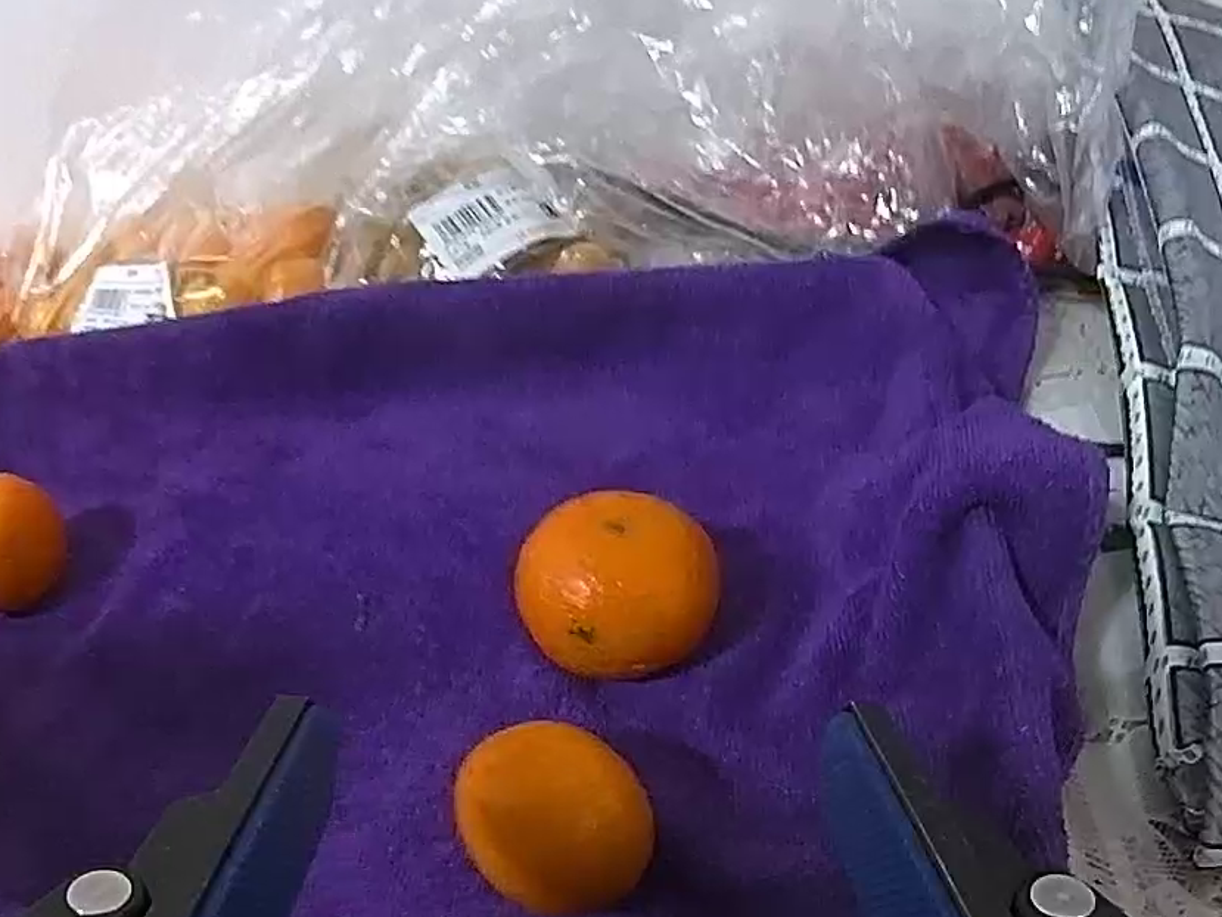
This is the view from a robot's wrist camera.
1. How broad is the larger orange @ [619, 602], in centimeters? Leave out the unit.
4.2
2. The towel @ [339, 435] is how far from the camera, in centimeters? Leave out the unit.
27.6
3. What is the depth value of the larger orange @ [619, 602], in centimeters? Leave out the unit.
17.5
